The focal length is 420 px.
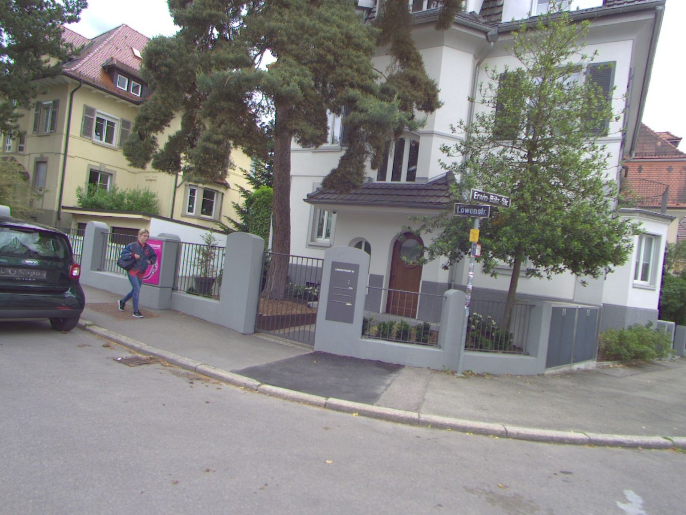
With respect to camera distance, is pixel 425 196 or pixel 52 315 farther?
pixel 425 196

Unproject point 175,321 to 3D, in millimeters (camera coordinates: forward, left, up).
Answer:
(8195, 3159, -1164)

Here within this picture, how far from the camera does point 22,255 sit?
21.3 feet

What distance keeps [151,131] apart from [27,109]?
1757 centimetres

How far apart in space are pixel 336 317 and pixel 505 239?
10.3 ft

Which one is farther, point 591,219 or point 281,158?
point 281,158

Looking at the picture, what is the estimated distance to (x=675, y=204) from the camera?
24.9m

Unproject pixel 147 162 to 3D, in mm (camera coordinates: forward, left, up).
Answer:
(10059, 4458, 2087)

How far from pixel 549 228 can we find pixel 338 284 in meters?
4.22

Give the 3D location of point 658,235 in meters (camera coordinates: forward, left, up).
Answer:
(14.48, -11.28, 0.74)

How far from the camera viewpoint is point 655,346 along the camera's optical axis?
12.4m

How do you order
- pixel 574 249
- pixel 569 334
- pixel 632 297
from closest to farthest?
pixel 574 249 → pixel 569 334 → pixel 632 297

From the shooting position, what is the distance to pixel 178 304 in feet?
29.5

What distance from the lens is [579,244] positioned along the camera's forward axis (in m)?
7.26

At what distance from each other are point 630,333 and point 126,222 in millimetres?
19681

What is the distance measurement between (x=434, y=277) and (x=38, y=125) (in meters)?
25.9

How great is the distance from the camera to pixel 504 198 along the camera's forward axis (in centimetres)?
699

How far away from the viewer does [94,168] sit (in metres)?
25.6

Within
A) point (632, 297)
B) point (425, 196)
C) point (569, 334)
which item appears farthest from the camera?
point (632, 297)

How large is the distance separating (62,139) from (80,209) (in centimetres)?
641

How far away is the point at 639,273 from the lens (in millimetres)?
14583

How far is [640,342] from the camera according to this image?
1188 centimetres

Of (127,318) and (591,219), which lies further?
(127,318)
